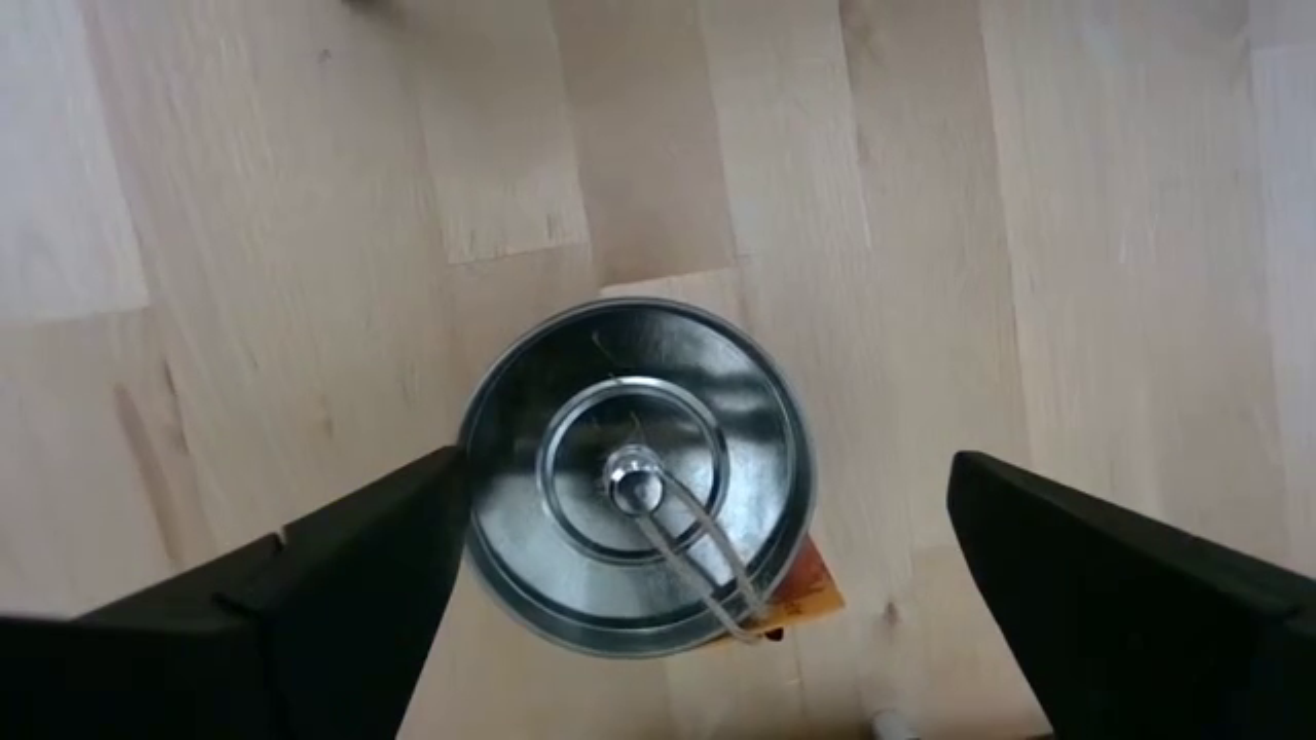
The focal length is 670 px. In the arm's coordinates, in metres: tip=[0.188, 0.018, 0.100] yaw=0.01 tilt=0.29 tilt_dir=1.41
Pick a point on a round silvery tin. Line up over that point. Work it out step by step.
Round silvery tin: pixel (634, 477)
Where the gripper would land: (700, 450)
Offset right in the image: about -0.014 m
Offset up in the image: about -0.004 m
Image right, in the arm's axes = (cos(yaw), sin(yaw)) = (cos(0.01), sin(0.01)) = (1.000, 0.010)
Image up, in the arm's axes = (-sin(yaw), cos(yaw)) = (-0.010, 1.000)
Move = offset right * image right + offset up * image up = -0.014 * (1.000, 0.010) + (-0.004) * (-0.010, 1.000) = (-0.014, -0.004) m
Target = tip + move = (0.188, 0.018) + (-0.014, -0.004) = (0.174, 0.014) m
Length of the move = sqrt((-0.014)^2 + (-0.004)^2) = 0.015 m
Lined up before the move (within 0.02 m)? 0.015 < 0.02, so yes
